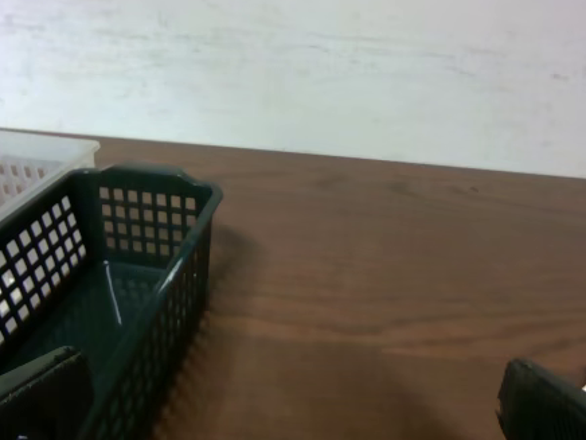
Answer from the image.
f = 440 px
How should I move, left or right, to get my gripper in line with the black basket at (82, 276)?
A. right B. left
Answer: B
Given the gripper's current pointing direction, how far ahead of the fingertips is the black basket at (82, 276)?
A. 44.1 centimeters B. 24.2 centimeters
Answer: B
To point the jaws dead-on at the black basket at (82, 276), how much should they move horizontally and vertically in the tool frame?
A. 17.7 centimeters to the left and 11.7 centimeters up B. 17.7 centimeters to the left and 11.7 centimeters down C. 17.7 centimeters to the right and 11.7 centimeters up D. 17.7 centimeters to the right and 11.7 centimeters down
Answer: B
